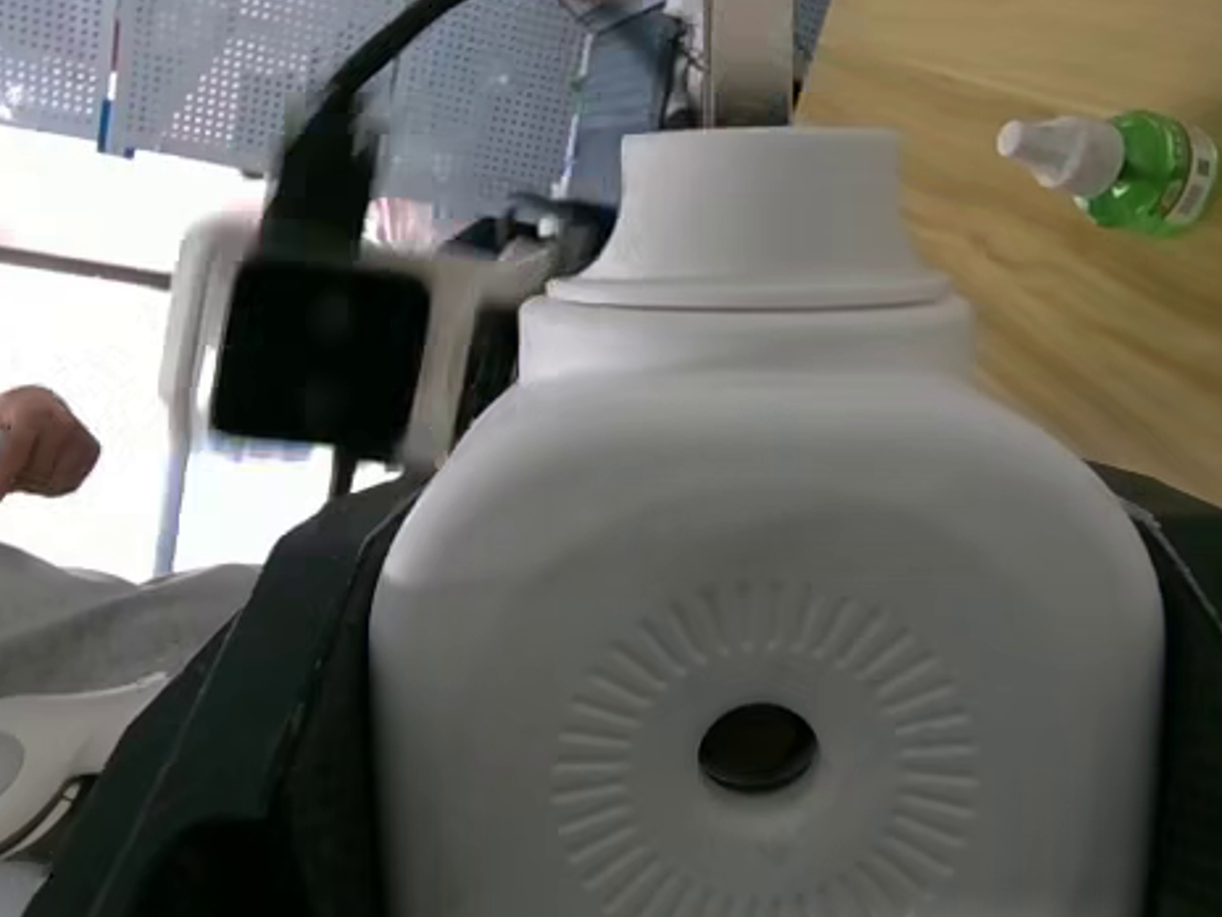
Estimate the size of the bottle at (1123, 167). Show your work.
Actual size ≈ 8.0 cm
Edge pixels: (999, 141), (1216, 187)
Apparent size = √((1216 − 999)² + (187 − 141)²) = 222 px
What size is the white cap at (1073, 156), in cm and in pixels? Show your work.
Actual size ≈ 4.1 cm
Edge pixels: (1004, 156), (1123, 156)
Apparent size = 1123 − 1004 = 119 px
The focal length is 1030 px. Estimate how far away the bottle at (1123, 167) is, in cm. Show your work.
Depth = focal length × actual size / apparent size = 1030 × 8.0 / 222 = 37.1 cm
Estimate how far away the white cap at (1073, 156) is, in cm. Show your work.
Depth = focal length × actual size / apparent size = 1030 × 4.1 / 119 = 35.5 cm
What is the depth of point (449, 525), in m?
0.070
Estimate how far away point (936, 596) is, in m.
0.069
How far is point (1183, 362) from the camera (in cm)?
37.2
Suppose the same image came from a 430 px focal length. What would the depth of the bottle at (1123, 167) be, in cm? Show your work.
Depth = focal length × actual size / apparent size = 430 × 8.0 / 222 = 15.5 cm
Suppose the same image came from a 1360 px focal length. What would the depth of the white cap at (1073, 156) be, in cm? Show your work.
Depth = focal length × actual size / apparent size = 1360 × 4.1 / 119 = 46.9 cm
